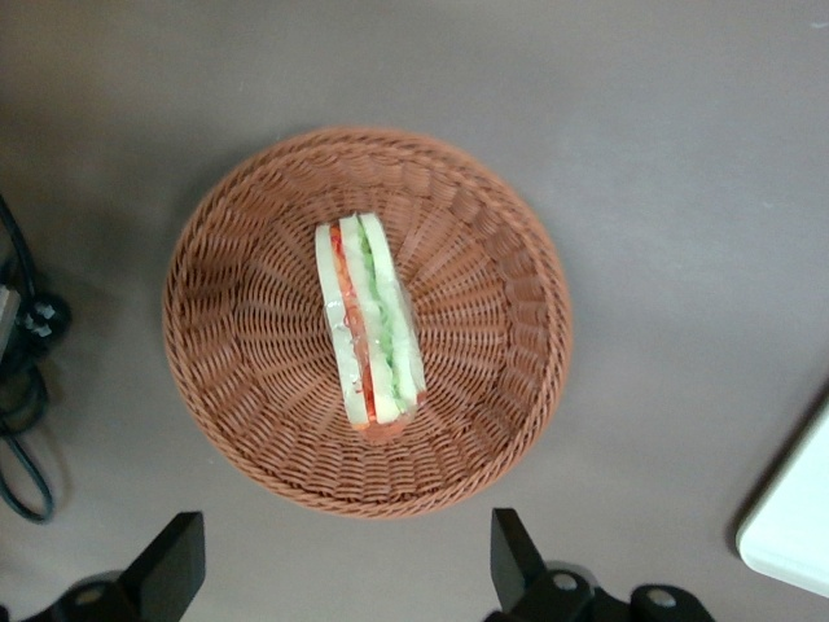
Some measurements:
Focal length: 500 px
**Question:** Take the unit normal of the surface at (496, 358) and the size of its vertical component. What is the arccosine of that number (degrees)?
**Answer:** 9 deg.

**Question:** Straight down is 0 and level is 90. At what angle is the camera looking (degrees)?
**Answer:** 16 deg.

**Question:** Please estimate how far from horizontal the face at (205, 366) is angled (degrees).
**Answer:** 58 deg.

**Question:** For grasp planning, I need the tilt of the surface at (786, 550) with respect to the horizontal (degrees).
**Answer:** 2 deg.

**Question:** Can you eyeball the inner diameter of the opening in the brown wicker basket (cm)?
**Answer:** 27.3 cm.

